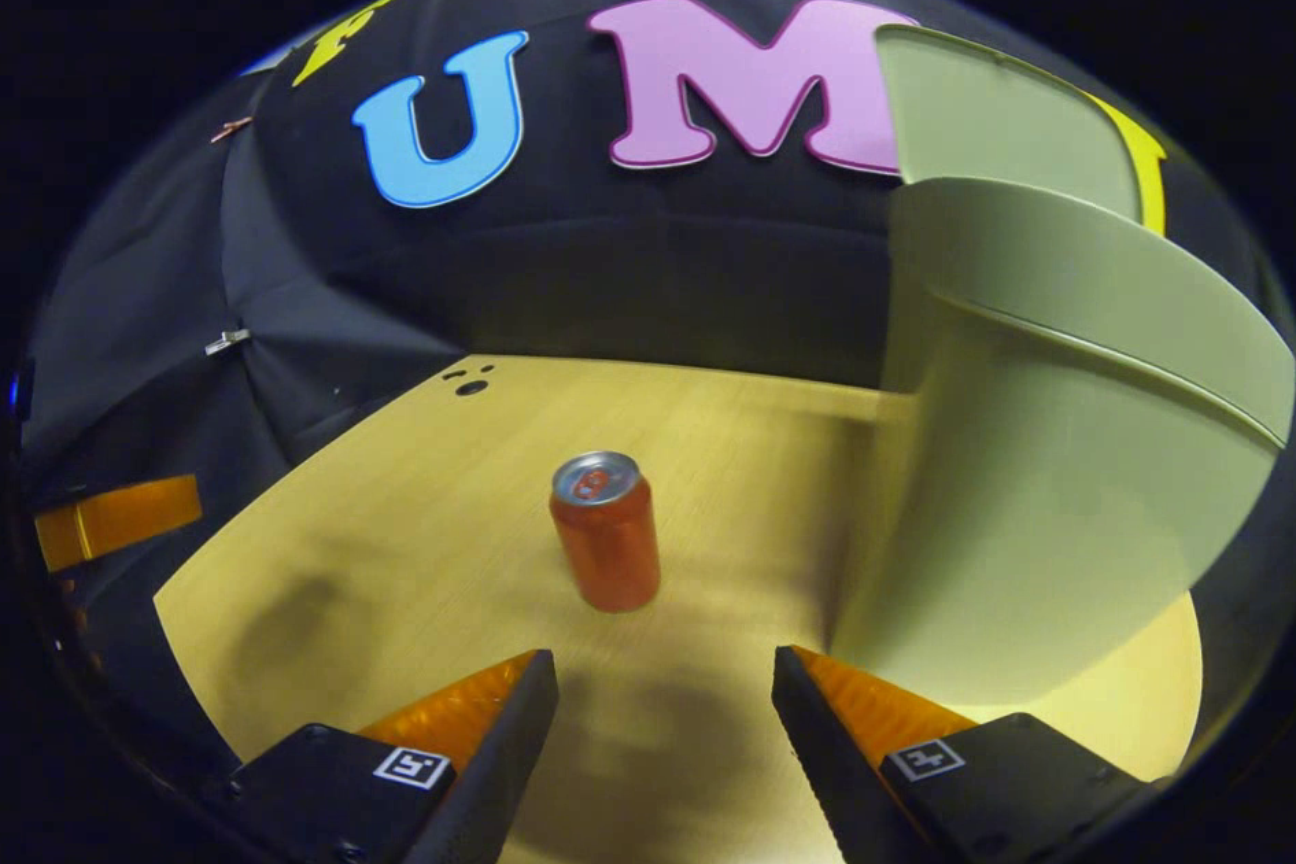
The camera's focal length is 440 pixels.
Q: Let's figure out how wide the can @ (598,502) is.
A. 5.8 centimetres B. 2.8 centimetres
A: A. 5.8 centimetres
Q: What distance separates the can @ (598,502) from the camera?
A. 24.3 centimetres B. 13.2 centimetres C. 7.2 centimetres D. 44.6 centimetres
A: A. 24.3 centimetres
